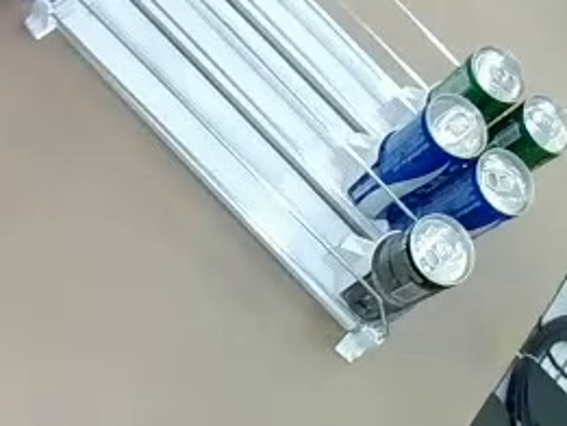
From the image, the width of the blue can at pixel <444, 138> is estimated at 4.3 centimeters.
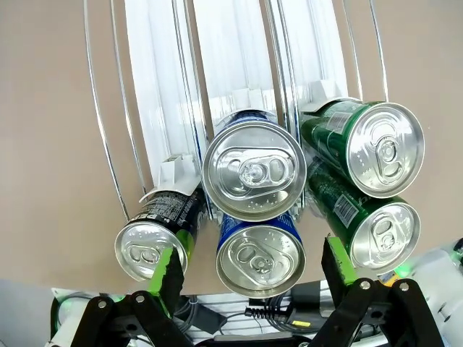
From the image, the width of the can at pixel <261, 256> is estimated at 5.0 centimeters.
